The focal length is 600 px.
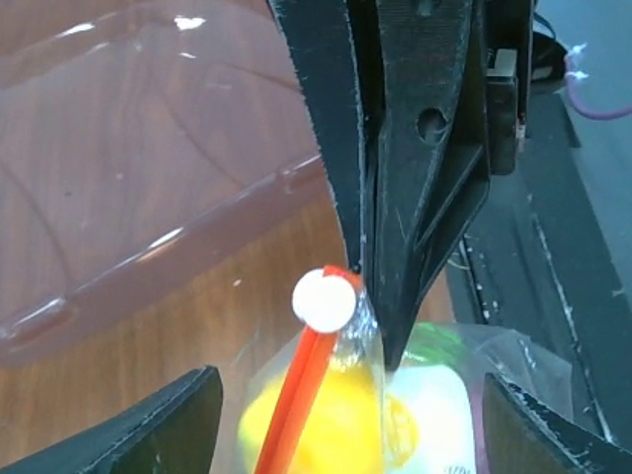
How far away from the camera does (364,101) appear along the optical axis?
164 millimetres

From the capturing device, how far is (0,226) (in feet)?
1.67

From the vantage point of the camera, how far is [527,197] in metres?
0.48

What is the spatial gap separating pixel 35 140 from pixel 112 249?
0.465 feet

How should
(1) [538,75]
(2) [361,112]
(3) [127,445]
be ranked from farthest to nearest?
(1) [538,75] > (2) [361,112] > (3) [127,445]

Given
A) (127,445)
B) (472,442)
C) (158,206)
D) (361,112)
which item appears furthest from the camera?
(158,206)

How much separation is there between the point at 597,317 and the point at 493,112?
29.8 cm

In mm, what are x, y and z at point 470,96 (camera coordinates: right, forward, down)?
(46, 175, -41)

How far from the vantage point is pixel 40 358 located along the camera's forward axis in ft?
1.45

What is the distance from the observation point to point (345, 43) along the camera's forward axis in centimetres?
15.6

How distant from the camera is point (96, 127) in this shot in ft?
1.84

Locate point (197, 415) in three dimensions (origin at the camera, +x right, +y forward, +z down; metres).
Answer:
(-0.026, 0.132, 0.039)

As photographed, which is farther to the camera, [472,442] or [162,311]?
[162,311]

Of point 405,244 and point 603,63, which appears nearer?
point 405,244

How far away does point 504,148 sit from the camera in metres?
0.20

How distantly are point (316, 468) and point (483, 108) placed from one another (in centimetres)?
12.3

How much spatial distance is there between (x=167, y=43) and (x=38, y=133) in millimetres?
149

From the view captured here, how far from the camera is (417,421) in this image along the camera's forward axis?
0.631 feet

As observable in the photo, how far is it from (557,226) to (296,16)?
1.224 ft

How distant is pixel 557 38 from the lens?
0.59 m

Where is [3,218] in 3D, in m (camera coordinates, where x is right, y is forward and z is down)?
(-0.251, 0.512, -0.013)

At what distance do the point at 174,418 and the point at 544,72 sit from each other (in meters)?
0.53

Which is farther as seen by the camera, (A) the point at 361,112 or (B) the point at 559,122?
(B) the point at 559,122
